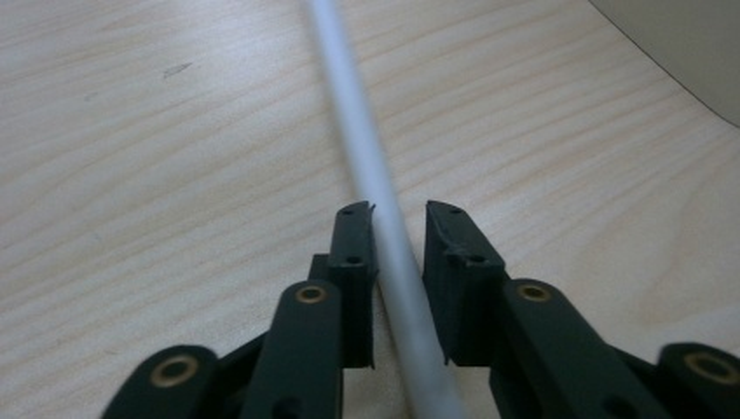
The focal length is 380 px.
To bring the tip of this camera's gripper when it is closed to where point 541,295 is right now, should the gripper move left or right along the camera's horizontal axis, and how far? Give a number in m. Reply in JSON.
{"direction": "right", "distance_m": 0.021}

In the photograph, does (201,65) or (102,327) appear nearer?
(102,327)

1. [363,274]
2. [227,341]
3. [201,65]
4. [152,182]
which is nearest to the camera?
[363,274]

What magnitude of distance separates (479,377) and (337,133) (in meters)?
0.09

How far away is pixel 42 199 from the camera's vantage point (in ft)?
0.40

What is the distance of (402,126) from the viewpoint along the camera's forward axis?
0.14 m

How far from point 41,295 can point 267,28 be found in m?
0.12

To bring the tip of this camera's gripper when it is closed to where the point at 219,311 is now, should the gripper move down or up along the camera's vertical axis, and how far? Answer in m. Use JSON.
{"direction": "down", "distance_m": 0.023}

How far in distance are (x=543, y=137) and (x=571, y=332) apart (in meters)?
0.09

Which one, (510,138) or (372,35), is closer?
(510,138)

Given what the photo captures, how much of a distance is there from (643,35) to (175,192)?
18.3cm

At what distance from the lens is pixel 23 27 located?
159mm

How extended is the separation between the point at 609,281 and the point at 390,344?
0.07 m

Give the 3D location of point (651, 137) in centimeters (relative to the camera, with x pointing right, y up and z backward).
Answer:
(10.0, 2.5, -13.2)

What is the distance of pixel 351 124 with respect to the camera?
0.13 metres

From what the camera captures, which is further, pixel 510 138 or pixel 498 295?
pixel 510 138

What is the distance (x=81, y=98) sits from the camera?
0.14 metres

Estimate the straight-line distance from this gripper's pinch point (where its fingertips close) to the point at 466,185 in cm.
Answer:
2.9

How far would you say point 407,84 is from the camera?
0.471 feet

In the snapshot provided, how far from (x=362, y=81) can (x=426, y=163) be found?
43mm

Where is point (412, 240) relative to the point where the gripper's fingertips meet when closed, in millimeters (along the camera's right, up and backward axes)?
(1, -1, 14)

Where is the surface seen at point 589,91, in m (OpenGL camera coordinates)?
(0.083, 0.044, -0.141)

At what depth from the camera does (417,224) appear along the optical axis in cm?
10.3

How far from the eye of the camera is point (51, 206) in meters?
0.12

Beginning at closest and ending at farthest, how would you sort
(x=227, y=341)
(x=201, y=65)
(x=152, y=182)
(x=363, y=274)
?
(x=363, y=274) → (x=227, y=341) → (x=152, y=182) → (x=201, y=65)

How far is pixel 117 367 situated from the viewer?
0.332 ft

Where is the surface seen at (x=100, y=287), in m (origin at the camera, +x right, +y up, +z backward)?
(-0.079, -0.023, -0.111)
